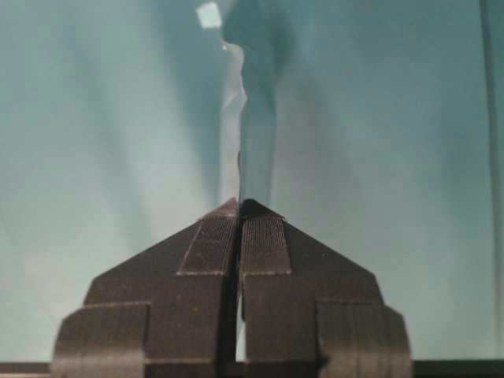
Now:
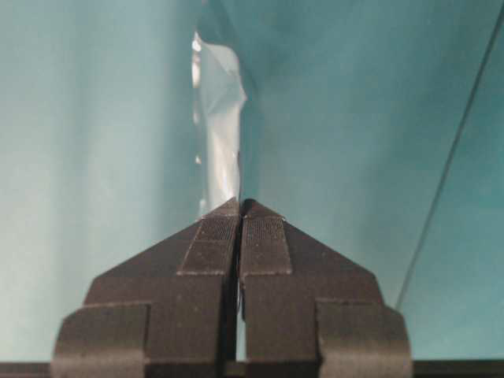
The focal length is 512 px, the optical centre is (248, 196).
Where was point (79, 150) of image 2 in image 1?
[115, 130]
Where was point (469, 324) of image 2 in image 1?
out of view
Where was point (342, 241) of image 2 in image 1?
[400, 144]
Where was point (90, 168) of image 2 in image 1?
[131, 144]
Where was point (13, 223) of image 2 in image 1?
[87, 220]
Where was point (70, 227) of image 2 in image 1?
[135, 210]
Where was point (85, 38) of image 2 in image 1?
[83, 21]
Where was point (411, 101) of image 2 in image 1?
out of view
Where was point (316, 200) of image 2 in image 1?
[354, 106]
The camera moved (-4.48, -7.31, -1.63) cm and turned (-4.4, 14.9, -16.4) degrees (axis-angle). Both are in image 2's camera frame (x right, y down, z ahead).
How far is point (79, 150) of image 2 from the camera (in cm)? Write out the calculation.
In image 1: (115, 130)
Lens distortion: small
Without the rotation = (115, 130) rotated by (4.4, -14.9, 16.4) degrees = (-8, 21)
Disparity in y = 21 - 150 = -129 px
Pixels from centre = 21 - 196 = -175 px
Depth = (focal length · move down - pixels from centre · move ahead) / disparity = (512 · (-7.31) - (-175) · (-1.63)) / (-129) = (-3742.72 - 285.25) / (-129) = -4027.97 / (-129) = 31.2 cm
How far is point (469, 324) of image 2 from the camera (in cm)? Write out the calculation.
In image 1: out of view, so can't triangulate
Depth ≈ 39.9 cm
